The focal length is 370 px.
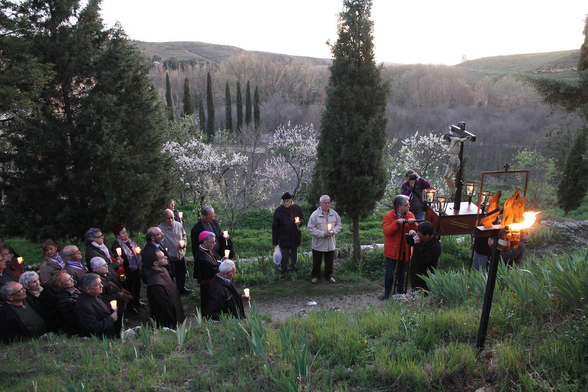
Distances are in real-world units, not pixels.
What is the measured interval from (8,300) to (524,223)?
519 centimetres

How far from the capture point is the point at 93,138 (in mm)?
7156

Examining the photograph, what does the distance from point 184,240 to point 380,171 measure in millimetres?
4339

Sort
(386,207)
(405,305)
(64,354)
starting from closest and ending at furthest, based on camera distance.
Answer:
(64,354) < (405,305) < (386,207)

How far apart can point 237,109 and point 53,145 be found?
34.1m

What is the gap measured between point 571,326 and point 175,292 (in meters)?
4.21

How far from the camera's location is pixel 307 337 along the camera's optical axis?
3459mm

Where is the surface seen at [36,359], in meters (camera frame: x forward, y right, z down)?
(3.57, -2.49, 1.59)

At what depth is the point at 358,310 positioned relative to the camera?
4574mm

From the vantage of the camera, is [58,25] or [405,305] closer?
[405,305]

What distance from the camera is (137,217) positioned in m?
7.79

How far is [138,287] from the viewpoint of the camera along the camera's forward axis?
625cm

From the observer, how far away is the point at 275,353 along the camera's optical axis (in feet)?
10.7

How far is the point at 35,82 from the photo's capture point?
6684mm

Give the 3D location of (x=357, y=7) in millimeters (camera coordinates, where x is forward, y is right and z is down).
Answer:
(7809, 1341, -4009)

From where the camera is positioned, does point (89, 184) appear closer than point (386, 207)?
Yes

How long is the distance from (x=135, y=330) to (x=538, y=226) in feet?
32.9

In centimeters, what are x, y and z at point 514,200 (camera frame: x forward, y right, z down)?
(268, 161, 3)

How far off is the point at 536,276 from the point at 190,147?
1368cm

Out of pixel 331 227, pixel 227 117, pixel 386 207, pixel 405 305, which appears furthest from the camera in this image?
pixel 227 117

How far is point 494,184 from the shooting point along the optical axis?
27625mm

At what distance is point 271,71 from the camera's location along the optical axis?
60031mm
